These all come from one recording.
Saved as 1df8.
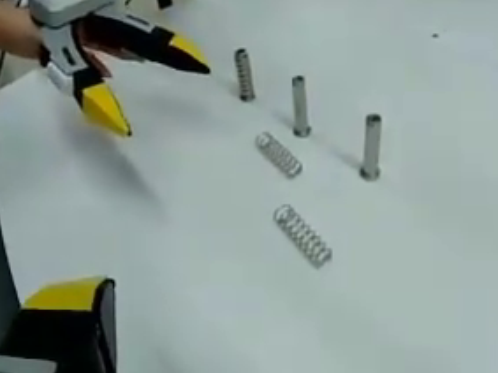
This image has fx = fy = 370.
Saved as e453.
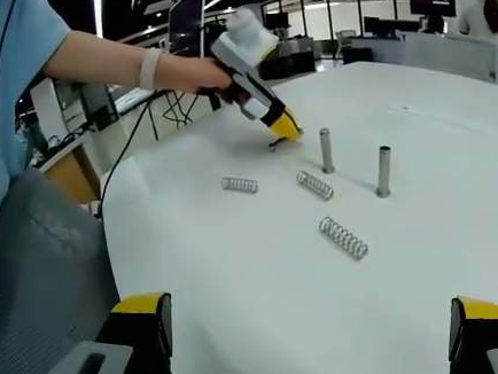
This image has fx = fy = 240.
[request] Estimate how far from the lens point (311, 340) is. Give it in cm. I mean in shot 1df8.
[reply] 21.3 cm
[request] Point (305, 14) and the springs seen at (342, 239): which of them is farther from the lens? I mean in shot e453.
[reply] point (305, 14)
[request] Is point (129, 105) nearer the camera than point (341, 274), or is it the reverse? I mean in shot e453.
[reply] point (341, 274)
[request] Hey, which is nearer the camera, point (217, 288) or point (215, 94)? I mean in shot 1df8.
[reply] point (217, 288)
